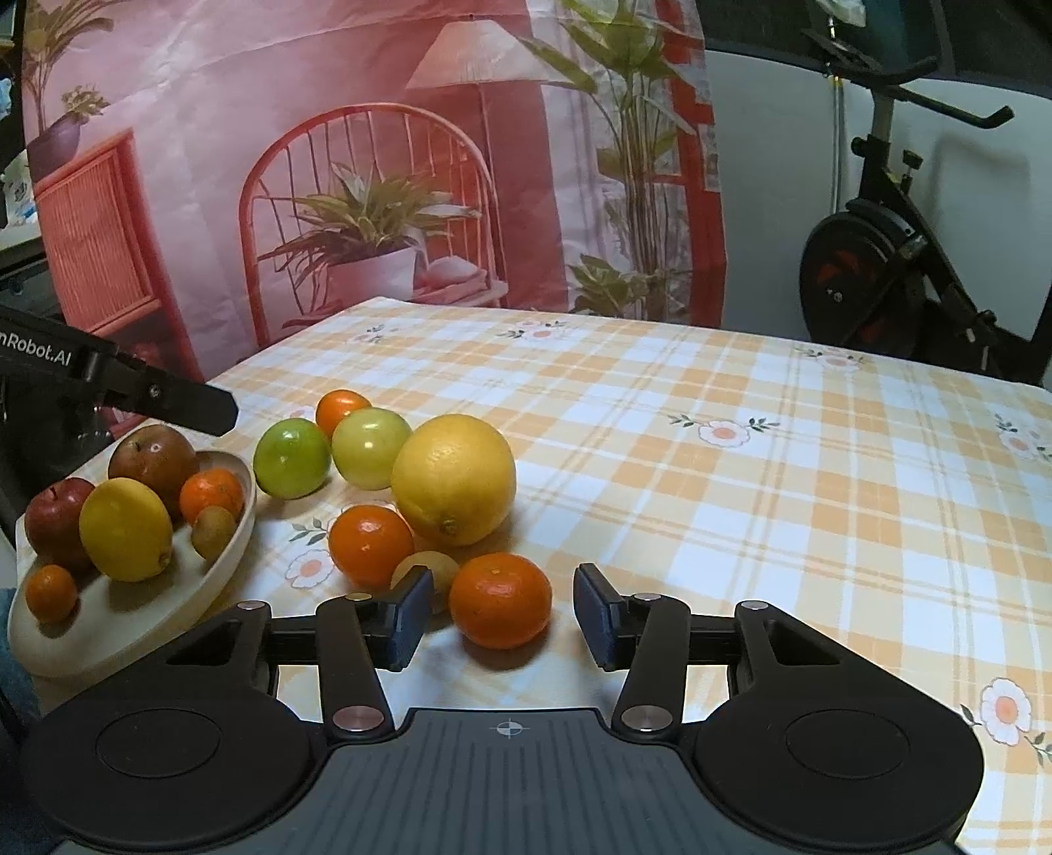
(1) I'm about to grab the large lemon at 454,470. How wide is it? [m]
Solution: 0.055
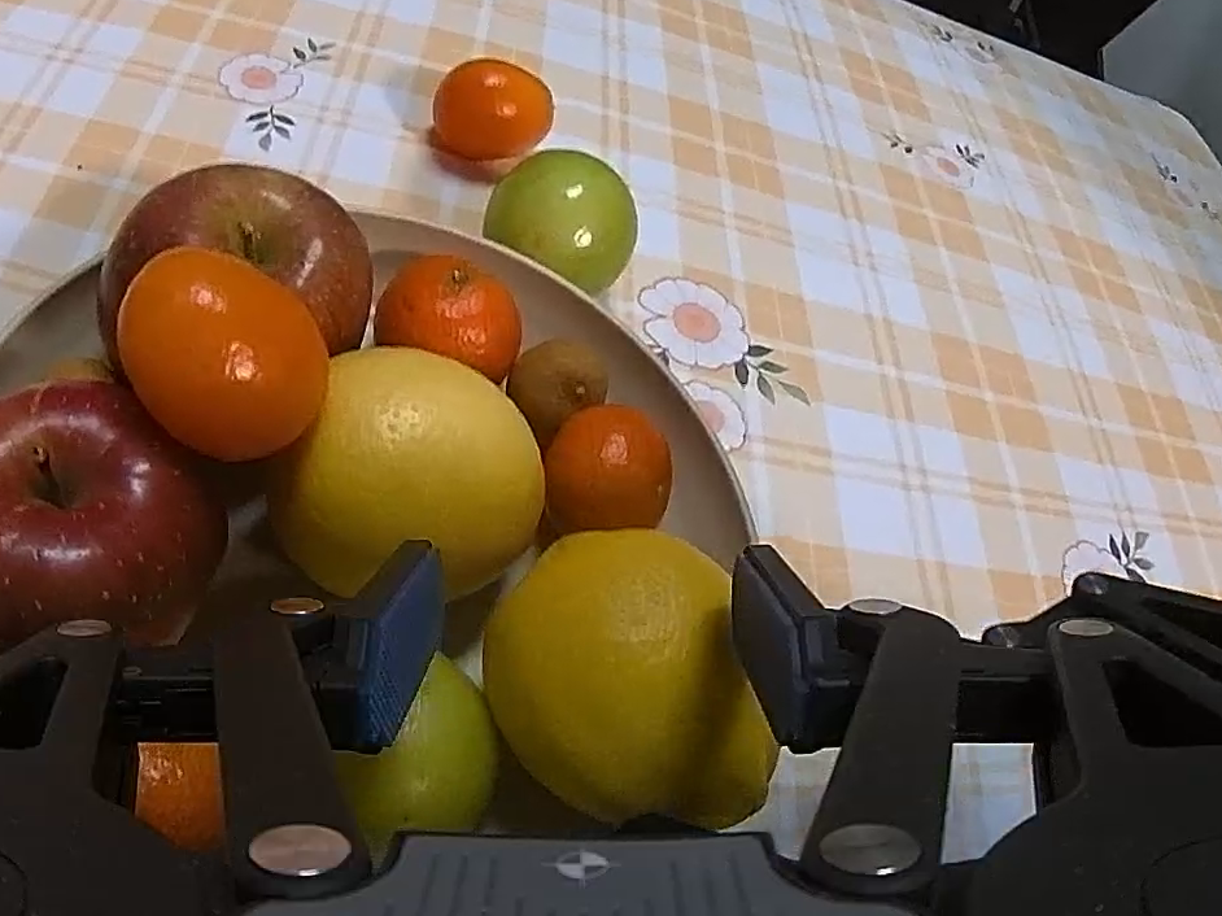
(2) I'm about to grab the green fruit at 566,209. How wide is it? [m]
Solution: 0.043
